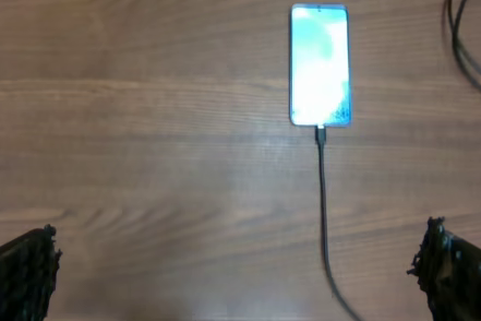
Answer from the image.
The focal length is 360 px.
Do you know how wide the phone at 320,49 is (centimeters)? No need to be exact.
7
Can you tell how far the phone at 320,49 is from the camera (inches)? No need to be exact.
18
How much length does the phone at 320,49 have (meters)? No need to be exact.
0.16
